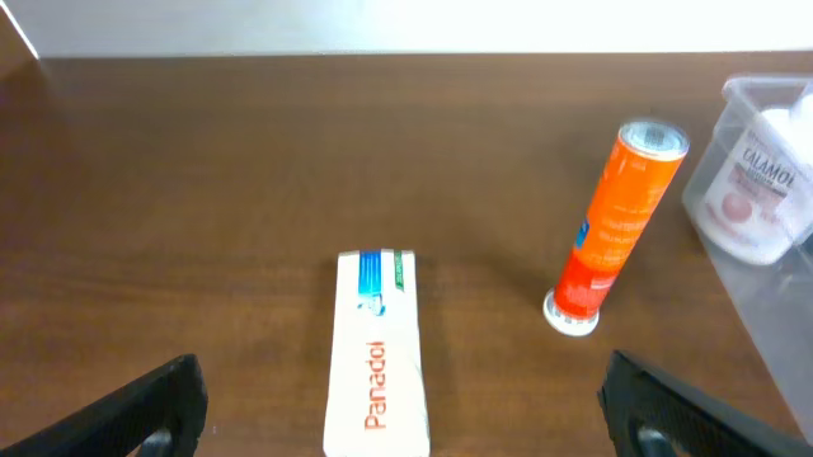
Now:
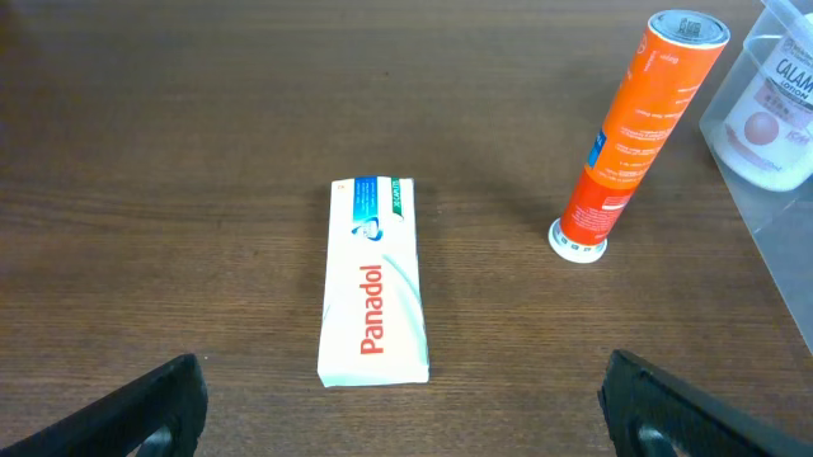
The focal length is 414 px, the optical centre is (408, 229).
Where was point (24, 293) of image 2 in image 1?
[41, 365]
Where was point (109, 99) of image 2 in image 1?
[131, 171]
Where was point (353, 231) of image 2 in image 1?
[359, 307]
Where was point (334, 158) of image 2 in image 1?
[340, 229]
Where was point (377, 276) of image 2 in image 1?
[381, 352]
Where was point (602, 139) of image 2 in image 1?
[587, 226]
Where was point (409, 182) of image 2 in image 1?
[411, 256]
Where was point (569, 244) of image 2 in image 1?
[563, 318]
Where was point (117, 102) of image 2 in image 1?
[138, 173]
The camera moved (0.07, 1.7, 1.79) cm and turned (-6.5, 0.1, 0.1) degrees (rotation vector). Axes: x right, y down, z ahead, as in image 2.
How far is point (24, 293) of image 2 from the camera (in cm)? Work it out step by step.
Same point in image 1: (41, 365)
Lens distortion: small
With the camera's turn undone = (41, 365) rotated by (6.5, -0.1, -0.1) degrees = (51, 315)
Parallax in x = 51 - 24 = 27 px
Pixels from centre = 51 - 408 = -357 px
Depth = (focal length · move right - pixels from centre · move ahead) / parallax = (414 · 0.07 - (-357) · 1.79) / 27 = (28.98 - (-639.03)) / 27 = 668.01 / 27 = 24.7 cm
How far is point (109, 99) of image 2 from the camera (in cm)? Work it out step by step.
Same point in image 1: (131, 171)
Lens distortion: small
With the camera's turn undone = (131, 171) rotated by (6.5, -0.1, -0.1) degrees = (123, 123)
Parallax in y = 123 - 99 = 24 px
Pixels from centre = 123 - 229 = -106 px
Depth = (focal length · move down - pixels from centre · move ahead) / parallax = (414 · 1.7 - (-106) · 1.79) / 24 = (703.8 - (-189.74)) / 24 = 893.54 / 24 = 37.2 cm
